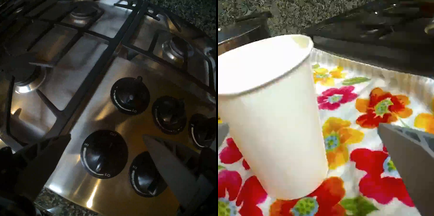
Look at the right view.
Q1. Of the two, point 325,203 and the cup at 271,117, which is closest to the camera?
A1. Pretty sure it's the cup at 271,117.

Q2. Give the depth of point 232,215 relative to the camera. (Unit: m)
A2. That's 0.178 m.

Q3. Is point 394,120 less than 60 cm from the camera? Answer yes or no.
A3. yes

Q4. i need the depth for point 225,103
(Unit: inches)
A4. Its depth is about 4.9 in.

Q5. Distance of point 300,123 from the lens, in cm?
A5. 14.7 cm, roughly.

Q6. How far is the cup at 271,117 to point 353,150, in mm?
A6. Approximately 101 mm.

